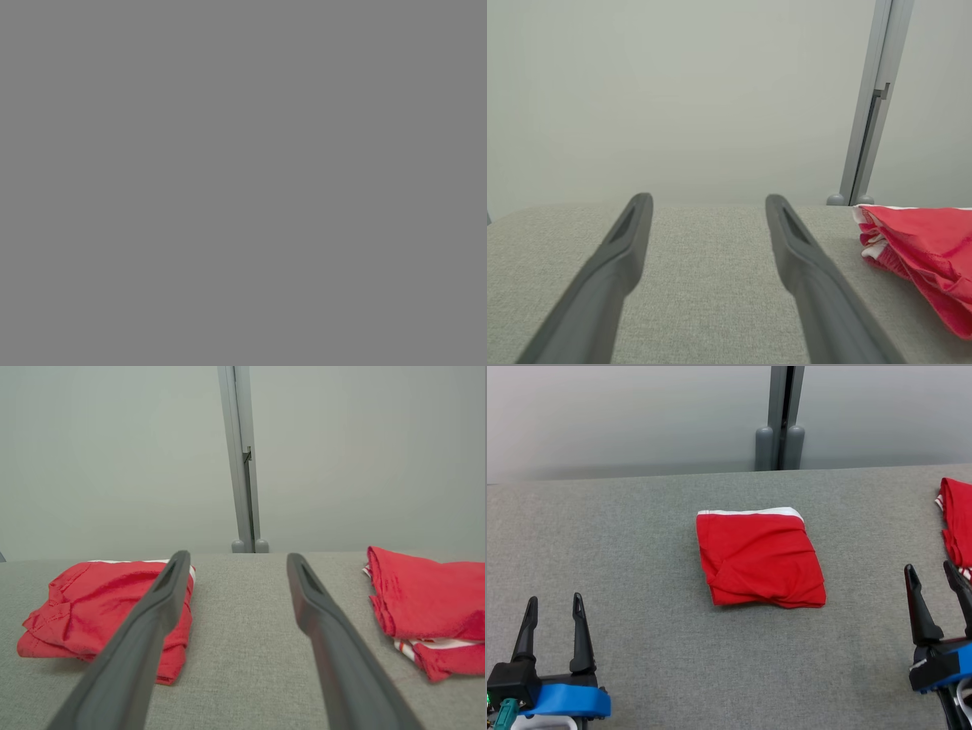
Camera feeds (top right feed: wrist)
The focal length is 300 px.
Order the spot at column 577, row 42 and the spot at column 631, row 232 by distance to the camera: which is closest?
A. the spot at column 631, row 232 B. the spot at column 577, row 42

A

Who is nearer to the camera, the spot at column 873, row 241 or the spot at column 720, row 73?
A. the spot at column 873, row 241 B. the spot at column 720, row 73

A

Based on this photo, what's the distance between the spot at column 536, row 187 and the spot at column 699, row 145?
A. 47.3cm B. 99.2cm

A

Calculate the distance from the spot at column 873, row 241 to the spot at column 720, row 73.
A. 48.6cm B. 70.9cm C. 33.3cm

A

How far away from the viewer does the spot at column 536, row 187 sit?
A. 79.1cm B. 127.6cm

A

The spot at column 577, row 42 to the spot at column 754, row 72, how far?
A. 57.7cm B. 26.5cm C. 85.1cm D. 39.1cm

D

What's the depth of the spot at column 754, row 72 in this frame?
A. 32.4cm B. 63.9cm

B

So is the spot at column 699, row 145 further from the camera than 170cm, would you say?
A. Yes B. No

B

